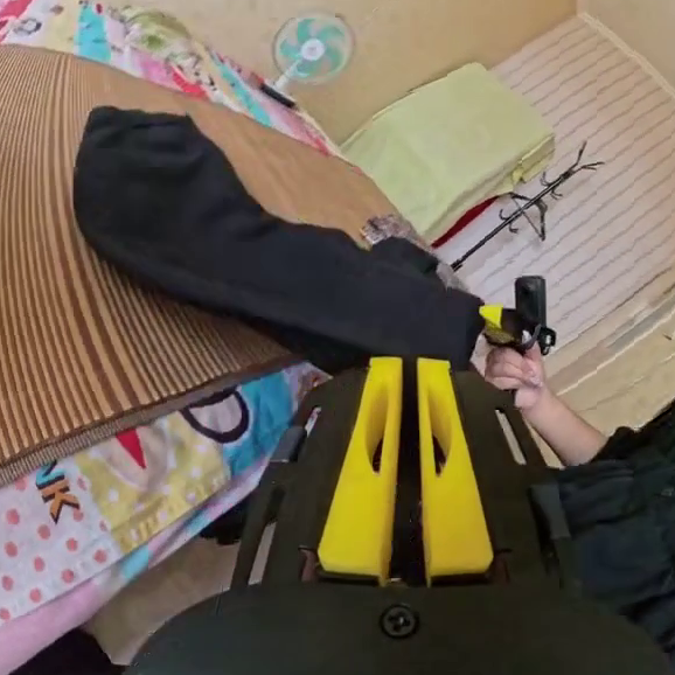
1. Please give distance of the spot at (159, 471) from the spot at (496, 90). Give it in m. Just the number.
2.54
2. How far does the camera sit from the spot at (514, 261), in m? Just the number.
2.08
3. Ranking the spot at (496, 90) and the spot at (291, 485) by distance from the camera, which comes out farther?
spot at (496, 90)
